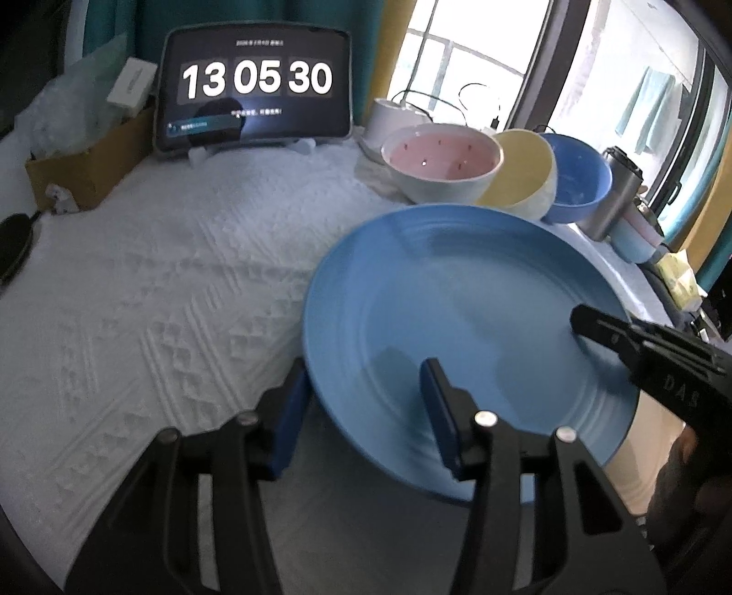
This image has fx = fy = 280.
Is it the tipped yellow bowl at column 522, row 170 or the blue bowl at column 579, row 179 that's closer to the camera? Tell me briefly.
That would be the tipped yellow bowl.
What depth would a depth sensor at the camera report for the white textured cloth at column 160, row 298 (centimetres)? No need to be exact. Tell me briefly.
Roughly 14 centimetres.
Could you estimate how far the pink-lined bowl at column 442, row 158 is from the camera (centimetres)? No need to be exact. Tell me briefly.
Somewhere near 29 centimetres.
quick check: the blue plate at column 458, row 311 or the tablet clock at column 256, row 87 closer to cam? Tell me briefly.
The blue plate is nearer.
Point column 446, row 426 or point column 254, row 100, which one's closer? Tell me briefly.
Point column 446, row 426 is in front.
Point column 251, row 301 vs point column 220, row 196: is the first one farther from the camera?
nope
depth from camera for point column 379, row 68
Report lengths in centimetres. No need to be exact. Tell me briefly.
That's 31 centimetres.
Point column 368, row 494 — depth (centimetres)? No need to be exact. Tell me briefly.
10 centimetres.
